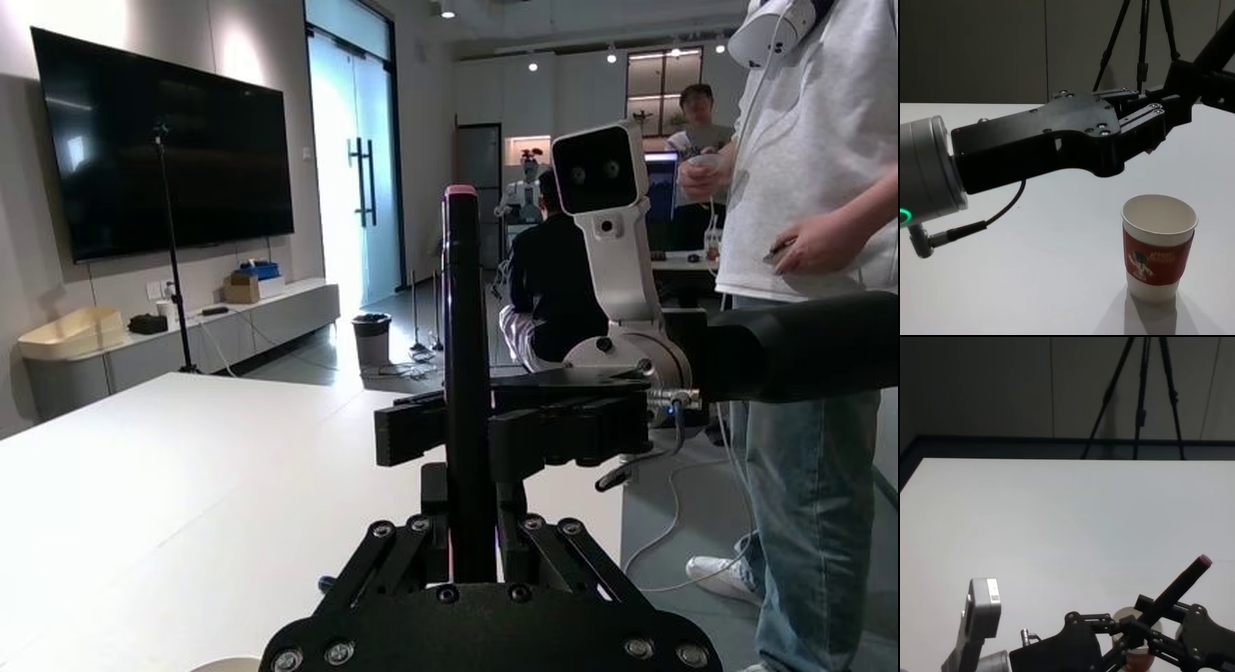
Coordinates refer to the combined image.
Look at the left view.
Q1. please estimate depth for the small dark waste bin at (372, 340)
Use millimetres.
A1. Close to 3594 mm.

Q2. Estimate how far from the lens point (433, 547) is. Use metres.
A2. Its depth is about 0.154 m.

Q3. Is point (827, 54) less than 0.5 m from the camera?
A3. nope

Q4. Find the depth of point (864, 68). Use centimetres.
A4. I'd estimate 74.5 cm.

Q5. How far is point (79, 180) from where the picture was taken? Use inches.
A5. Approximately 100.5 in.

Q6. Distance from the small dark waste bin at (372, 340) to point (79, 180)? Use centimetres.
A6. Roughly 177.9 cm in a straight line.

